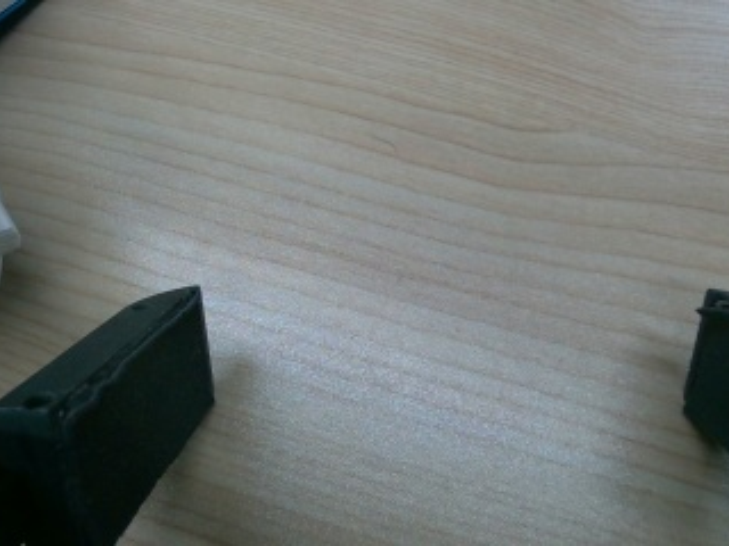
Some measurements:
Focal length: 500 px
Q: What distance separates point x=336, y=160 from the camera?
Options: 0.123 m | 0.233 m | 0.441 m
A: 0.123 m
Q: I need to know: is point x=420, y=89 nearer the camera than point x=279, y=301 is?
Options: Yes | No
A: No
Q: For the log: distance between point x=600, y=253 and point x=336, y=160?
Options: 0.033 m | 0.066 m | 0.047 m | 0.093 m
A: 0.066 m
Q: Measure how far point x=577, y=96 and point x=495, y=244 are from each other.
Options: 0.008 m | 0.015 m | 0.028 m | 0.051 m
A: 0.051 m
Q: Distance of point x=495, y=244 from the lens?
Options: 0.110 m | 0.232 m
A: 0.110 m
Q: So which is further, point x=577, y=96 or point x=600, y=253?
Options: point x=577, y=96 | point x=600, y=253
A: point x=577, y=96
